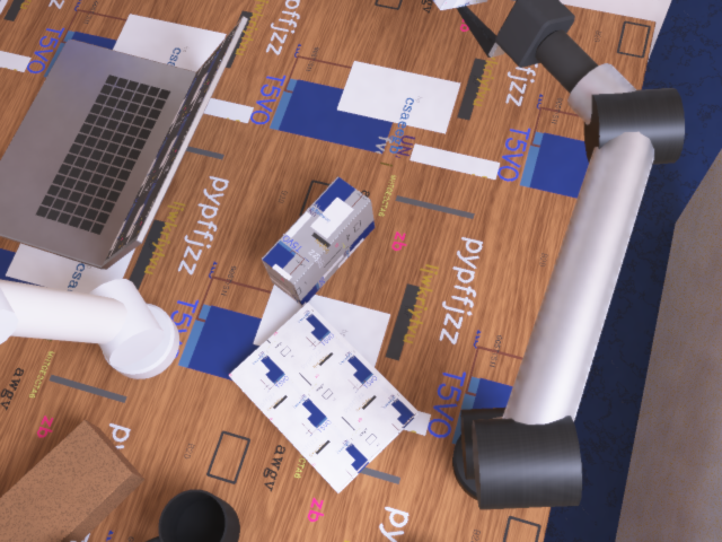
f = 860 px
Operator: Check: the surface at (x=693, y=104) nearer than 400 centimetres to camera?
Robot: Yes.
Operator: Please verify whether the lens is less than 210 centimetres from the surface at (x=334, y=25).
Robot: Yes.
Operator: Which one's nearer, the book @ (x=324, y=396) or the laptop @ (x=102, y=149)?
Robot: book
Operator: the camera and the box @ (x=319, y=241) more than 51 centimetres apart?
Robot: Yes.
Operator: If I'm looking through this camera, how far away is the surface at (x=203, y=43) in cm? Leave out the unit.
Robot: 143
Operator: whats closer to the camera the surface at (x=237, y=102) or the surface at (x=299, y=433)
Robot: surface at (x=299, y=433)
